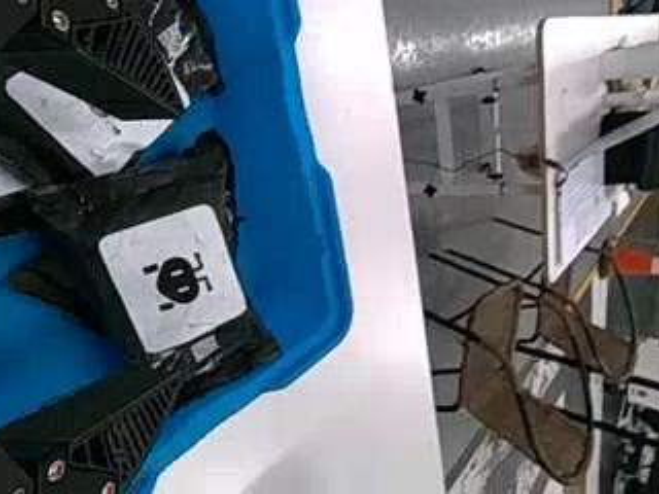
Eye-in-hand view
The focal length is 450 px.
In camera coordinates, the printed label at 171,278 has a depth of 23 cm.
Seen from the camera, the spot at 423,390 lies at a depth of 57 cm.
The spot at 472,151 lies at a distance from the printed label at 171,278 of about 210 cm.
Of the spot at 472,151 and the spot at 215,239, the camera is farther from the spot at 472,151.
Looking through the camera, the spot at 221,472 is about 35 cm away.
